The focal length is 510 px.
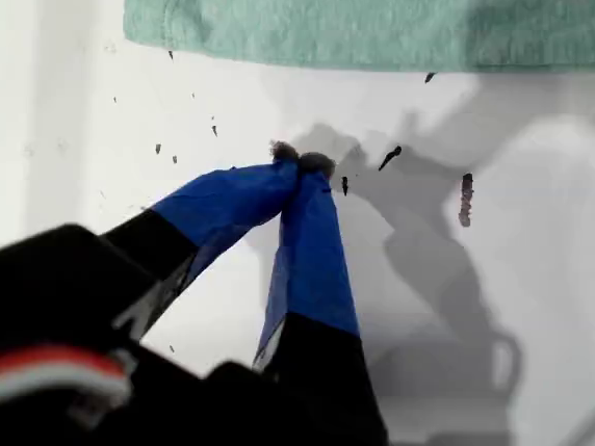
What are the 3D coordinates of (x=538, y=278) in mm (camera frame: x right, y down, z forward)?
(74, 17, 161)

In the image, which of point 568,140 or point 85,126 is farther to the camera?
point 85,126

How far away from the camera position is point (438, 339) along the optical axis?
0.599 feet

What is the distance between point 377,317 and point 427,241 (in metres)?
0.036

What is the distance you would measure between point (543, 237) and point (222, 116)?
12.0 cm

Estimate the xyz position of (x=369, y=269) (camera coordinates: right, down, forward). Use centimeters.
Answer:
(2.6, 1.7, 18.6)

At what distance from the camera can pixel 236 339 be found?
0.219 metres

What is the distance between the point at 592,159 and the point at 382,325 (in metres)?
0.088

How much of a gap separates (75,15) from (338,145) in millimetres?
131

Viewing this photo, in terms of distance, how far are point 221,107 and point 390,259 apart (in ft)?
0.283

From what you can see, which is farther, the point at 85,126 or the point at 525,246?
the point at 85,126

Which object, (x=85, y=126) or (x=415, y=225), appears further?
(x=85, y=126)

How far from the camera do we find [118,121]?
0.725ft

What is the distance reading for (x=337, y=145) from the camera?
0.585ft

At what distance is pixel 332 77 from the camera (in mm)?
172

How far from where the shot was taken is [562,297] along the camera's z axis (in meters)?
0.159

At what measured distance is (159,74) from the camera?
0.672 feet

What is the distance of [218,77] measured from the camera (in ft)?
0.633

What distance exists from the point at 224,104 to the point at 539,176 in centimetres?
11.3

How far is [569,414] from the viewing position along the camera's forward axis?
0.170 metres

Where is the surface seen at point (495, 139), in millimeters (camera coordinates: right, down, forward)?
(59, -25, 154)
